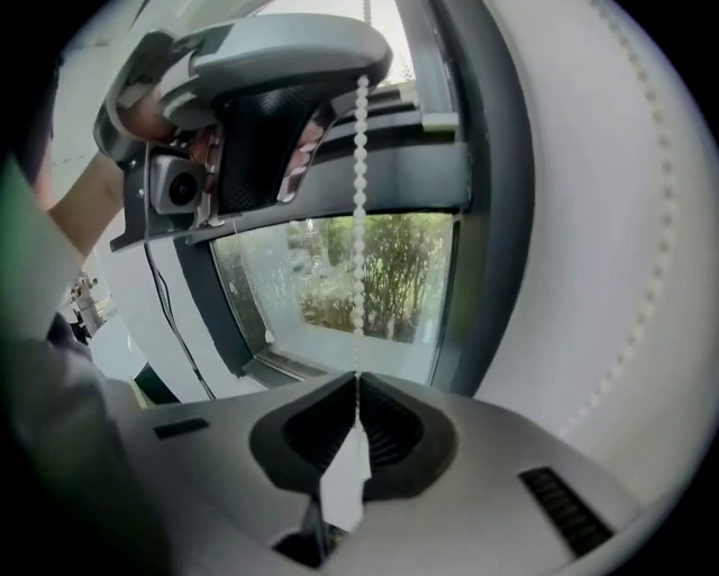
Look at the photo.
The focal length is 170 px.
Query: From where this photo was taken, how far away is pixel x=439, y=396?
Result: about 0.07 metres
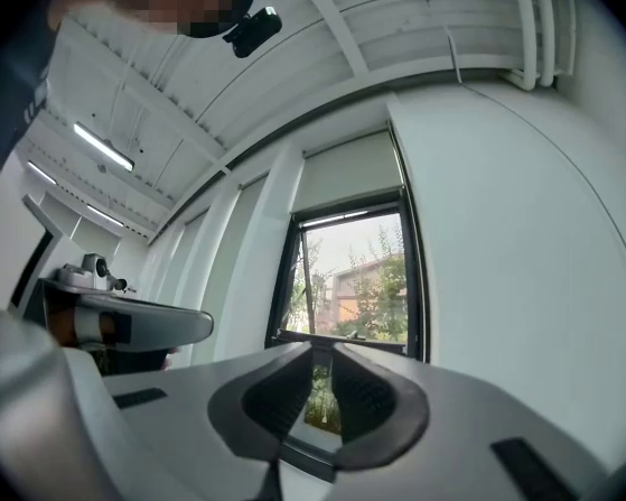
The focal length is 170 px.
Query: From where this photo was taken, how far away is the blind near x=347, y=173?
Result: about 1.06 metres
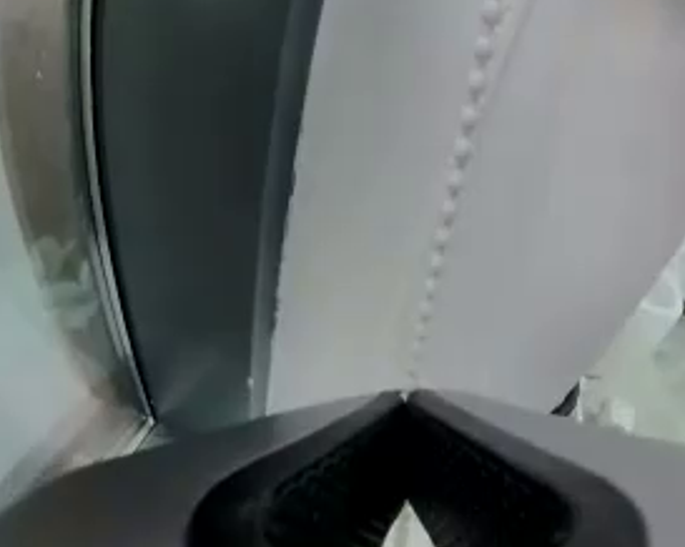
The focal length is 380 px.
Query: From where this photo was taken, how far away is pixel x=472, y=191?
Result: about 0.19 metres
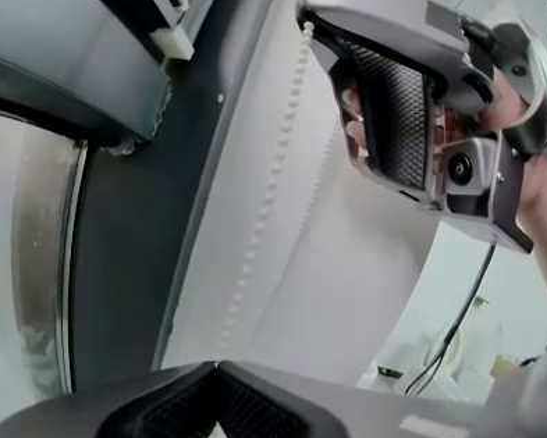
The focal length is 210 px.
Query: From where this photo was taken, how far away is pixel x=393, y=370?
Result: about 1.69 metres
